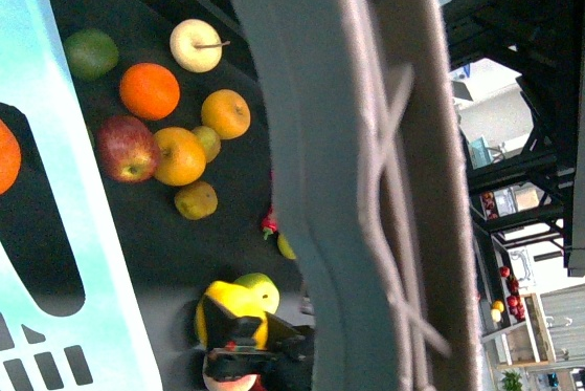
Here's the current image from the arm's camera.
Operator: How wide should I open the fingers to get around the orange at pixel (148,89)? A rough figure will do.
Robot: Approximately 8 cm.
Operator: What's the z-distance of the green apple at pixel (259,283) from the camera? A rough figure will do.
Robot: Approximately 65 cm.
